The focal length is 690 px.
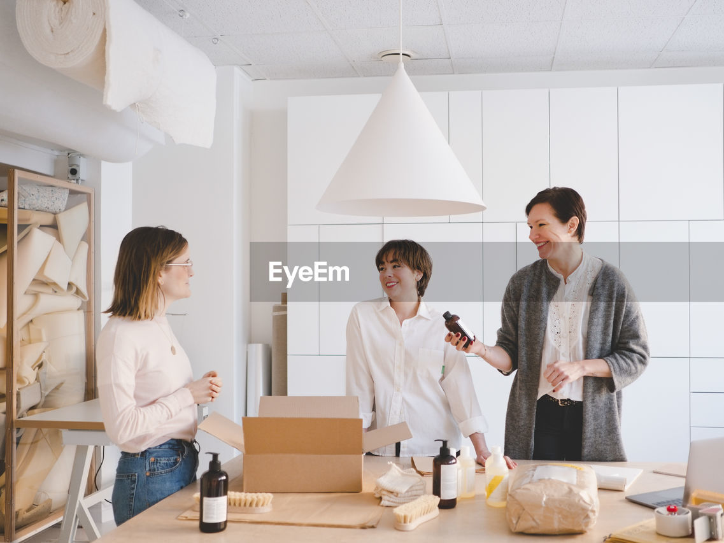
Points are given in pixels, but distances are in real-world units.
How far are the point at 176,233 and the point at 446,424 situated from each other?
1.10 metres

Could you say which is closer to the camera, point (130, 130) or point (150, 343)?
point (150, 343)

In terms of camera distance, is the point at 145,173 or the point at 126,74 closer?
the point at 126,74

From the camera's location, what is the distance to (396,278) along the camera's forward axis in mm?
2475

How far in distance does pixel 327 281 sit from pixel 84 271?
1277 millimetres

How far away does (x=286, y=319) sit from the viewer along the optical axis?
13.4 ft

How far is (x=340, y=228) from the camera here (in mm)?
3906

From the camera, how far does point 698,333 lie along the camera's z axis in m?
3.63

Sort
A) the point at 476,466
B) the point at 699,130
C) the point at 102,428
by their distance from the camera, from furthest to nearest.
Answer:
the point at 699,130
the point at 102,428
the point at 476,466

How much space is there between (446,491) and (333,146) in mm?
2603

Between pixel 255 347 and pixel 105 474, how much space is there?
3.43 feet

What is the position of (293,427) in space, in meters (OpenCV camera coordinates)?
(-0.17, 0.39, 1.74)

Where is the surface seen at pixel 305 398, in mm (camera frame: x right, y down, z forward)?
(-153, 348, 1882)

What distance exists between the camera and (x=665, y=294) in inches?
143

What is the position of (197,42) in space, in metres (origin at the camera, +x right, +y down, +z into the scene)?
(-0.85, -1.19, 3.58)

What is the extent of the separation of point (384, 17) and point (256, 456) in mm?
2254

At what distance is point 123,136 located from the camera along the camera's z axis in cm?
307

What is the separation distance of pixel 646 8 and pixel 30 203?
2.99 m

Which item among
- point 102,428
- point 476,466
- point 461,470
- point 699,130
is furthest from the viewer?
point 699,130

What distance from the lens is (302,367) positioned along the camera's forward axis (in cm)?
388

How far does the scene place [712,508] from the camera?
1382 millimetres

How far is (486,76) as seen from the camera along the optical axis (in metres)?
4.12

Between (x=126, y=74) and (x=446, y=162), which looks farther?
(x=126, y=74)
